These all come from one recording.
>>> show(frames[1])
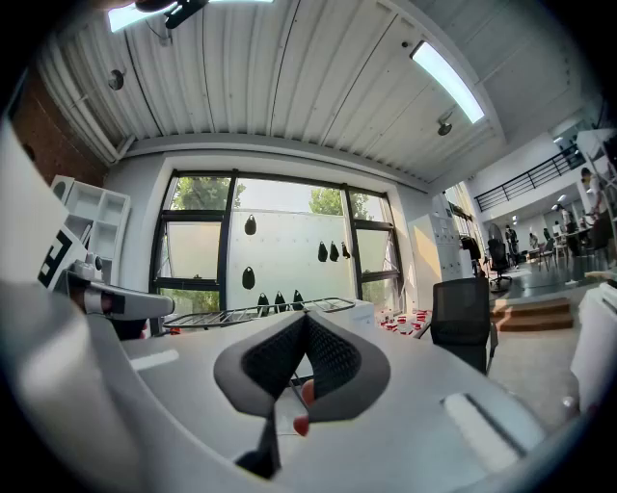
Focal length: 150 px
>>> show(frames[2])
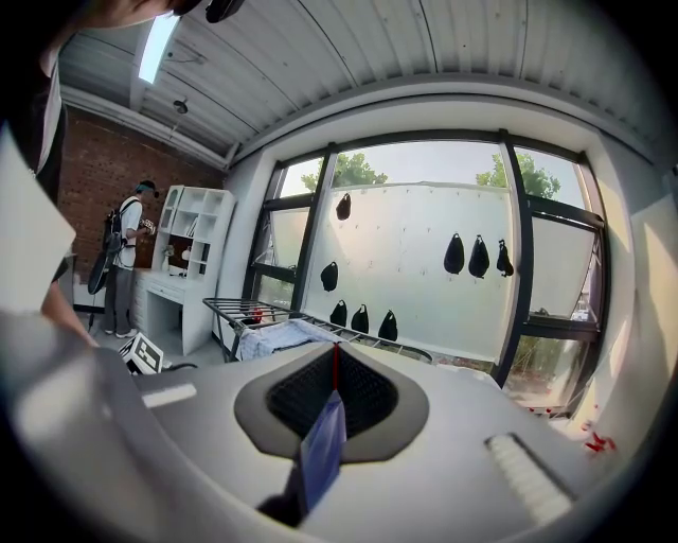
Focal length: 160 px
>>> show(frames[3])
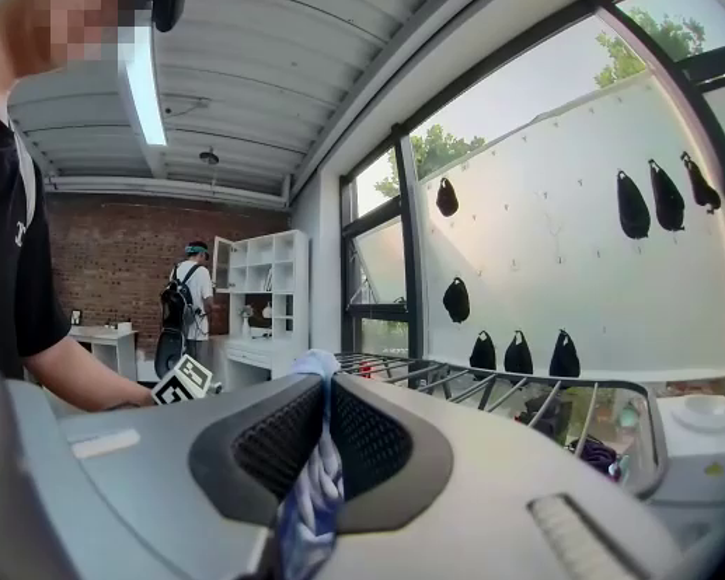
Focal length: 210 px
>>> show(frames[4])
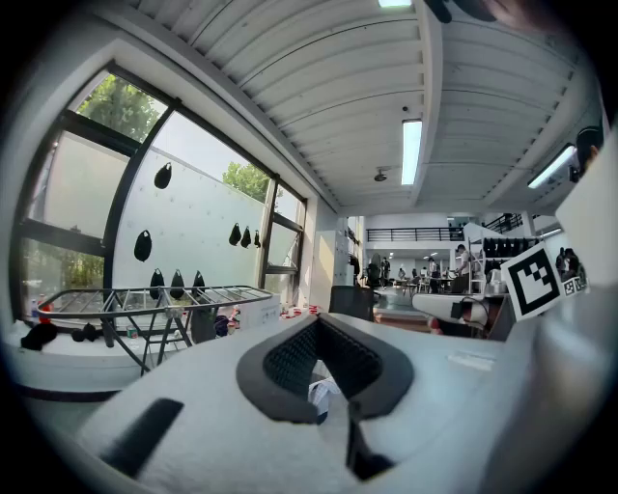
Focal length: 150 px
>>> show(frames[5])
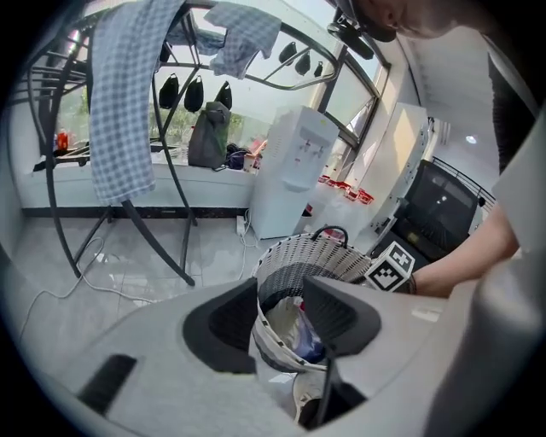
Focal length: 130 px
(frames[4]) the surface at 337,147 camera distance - 1.90 m
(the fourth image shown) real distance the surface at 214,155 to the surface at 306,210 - 1.95 m
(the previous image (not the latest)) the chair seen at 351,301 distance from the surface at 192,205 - 1.95 m
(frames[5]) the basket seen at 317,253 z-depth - 0.45 m
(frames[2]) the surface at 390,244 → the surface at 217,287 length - 2.13 m
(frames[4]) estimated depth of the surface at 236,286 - 1.18 m
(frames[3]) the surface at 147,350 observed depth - 1.80 m
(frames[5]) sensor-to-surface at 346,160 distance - 1.73 m
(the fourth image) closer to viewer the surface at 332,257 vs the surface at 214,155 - the surface at 214,155
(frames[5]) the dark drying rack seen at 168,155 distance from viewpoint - 0.51 m
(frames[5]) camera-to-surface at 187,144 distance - 0.65 m
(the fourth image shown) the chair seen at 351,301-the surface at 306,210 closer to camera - the chair seen at 351,301
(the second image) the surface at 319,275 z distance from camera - 1.47 m
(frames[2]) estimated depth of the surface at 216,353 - 1.46 m
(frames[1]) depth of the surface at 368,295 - 2.10 m
